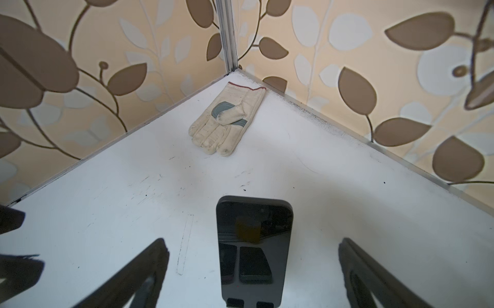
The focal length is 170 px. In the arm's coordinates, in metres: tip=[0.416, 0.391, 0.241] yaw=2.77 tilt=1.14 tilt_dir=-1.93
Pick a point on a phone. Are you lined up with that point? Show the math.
Phone: at (254, 226)
Where the gripper would land, going straight down: (255, 283)
Error right in the image: about 0.000 m
Error up in the image: about 0.033 m
Image right, in the arm's axes = (cos(yaw), sin(yaw)) = (cos(2.77), sin(2.77)) = (-0.932, 0.363)
Image up, in the arm's axes = (-sin(yaw), cos(yaw)) = (-0.363, -0.932)
Move = error right * image right + error up * image up = 0.000 * (-0.932, 0.363) + 0.033 * (-0.363, -0.932) = (-0.012, -0.031) m
New position = tip + move = (0.416, 0.391) + (-0.012, -0.031) = (0.404, 0.360) m
Length of the move = sqrt((-0.012)^2 + (-0.031)^2) = 0.033 m
Lined up (within 0.02 m)? 0.033 >= 0.02, so no
